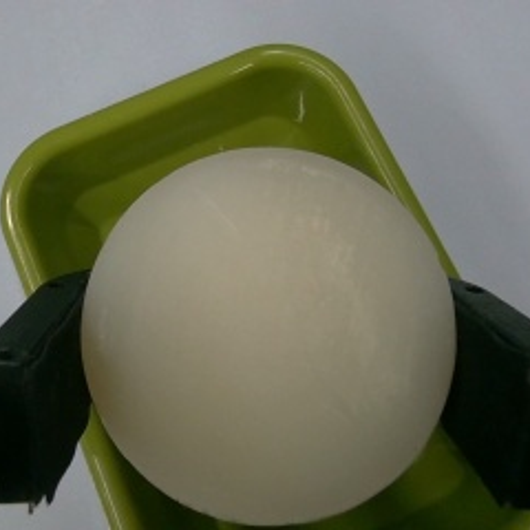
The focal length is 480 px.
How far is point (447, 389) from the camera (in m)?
0.077
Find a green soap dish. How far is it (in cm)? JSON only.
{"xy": [272, 96], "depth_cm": 12.8}
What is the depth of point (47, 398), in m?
0.068
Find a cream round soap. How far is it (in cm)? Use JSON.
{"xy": [270, 332], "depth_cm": 6.8}
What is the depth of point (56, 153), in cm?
11.7
